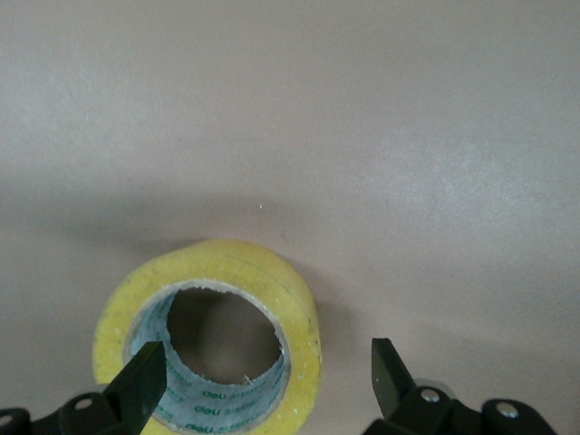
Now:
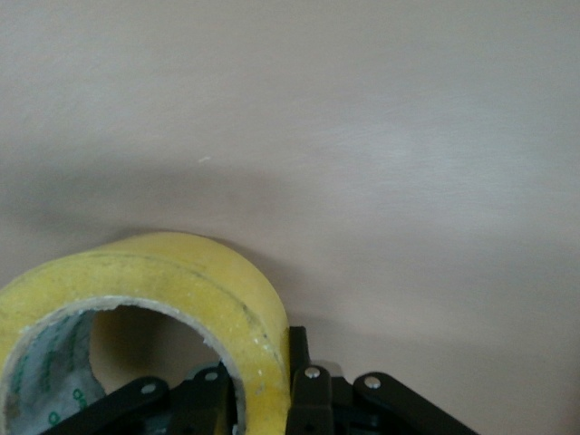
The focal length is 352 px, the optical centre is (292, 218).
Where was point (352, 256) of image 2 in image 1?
[382, 284]
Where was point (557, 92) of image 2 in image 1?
[553, 148]
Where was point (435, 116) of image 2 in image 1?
[448, 170]
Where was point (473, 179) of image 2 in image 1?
[483, 220]
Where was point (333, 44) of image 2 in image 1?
[364, 116]
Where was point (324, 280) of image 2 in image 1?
[359, 304]
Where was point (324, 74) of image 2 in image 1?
[357, 140]
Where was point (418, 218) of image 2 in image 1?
[437, 253]
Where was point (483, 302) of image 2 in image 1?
[497, 324]
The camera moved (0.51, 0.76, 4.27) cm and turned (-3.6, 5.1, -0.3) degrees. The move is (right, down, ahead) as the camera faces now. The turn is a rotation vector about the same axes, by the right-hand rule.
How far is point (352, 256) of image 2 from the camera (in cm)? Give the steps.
In image 1: (382, 284)
Lens distortion: small
Without the rotation = (382, 284) rotated by (3.6, -5.1, 0.3) degrees = (348, 261)
Shift in y = 261 − 256 = 5 px, too small to triangulate
Depth ≈ 17.1 cm
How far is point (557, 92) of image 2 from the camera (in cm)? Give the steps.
In image 1: (553, 148)
Lens distortion: small
Without the rotation = (553, 148) rotated by (3.6, -5.1, 0.3) degrees = (511, 131)
Shift in x = 511 − 557 = -46 px
Pixels from centre = 511 − 292 = 219 px
Depth = (focal length × move right − pixels from centre × move ahead) ÷ shift = (352 × 0.51 − 219 × 4.27) ÷ (-46) = (179.52 − 935.13) ÷ (-46) = -755.61 ÷ (-46) = 16.4 cm
